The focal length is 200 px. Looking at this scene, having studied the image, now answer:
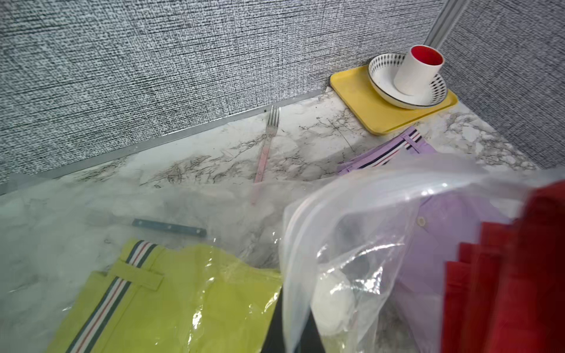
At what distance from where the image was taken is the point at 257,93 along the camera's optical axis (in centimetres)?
46.0

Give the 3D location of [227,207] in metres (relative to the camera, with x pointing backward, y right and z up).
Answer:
(-0.337, -0.105, -0.045)

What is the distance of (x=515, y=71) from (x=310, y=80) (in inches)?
19.71

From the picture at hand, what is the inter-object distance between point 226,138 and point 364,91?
365mm

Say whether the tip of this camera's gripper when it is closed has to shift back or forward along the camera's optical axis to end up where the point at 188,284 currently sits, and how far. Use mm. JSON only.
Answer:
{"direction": "forward", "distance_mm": 103}

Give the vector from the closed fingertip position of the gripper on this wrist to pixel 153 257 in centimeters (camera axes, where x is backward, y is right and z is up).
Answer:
(-11.1, -14.2, -2.6)

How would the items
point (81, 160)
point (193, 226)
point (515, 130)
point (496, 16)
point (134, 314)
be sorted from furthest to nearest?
point (515, 130)
point (496, 16)
point (81, 160)
point (193, 226)
point (134, 314)

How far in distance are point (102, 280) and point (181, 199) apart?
14.8 centimetres

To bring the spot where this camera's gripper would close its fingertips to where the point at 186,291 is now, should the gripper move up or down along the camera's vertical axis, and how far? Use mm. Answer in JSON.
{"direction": "down", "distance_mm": 53}

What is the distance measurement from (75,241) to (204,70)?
33.3cm

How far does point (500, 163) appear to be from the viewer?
0.444 m

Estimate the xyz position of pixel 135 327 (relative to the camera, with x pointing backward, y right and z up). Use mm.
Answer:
(-176, -138, -124)

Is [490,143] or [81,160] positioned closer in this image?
[81,160]

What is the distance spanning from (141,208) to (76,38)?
23.7 centimetres

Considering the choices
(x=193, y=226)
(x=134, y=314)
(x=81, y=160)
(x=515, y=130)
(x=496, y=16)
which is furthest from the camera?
(x=515, y=130)

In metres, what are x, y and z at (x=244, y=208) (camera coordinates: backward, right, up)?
(-0.340, -0.076, -0.046)

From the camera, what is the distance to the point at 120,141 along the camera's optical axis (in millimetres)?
385

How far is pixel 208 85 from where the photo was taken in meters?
0.395

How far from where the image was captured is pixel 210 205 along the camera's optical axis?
336 mm

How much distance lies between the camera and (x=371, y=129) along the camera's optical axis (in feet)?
1.451

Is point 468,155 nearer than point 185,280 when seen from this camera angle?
No

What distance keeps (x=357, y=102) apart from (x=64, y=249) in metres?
0.601

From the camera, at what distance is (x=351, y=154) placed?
419 mm

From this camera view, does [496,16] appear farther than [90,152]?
Yes

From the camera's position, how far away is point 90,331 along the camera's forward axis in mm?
172

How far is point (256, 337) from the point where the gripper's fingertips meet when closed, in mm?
120

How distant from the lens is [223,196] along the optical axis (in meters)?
0.347
